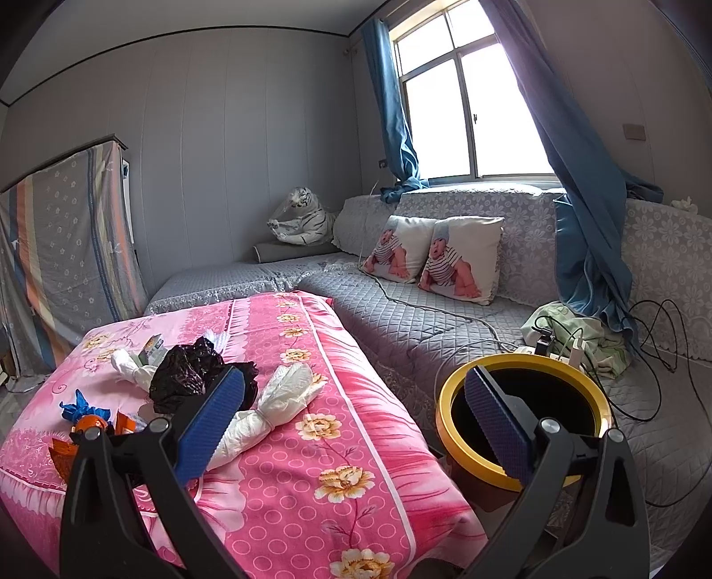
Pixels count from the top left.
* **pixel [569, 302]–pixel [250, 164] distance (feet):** 8.2
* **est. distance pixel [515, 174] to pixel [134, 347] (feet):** 6.5
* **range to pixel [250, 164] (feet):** 7.1
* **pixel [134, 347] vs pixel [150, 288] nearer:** pixel [134, 347]
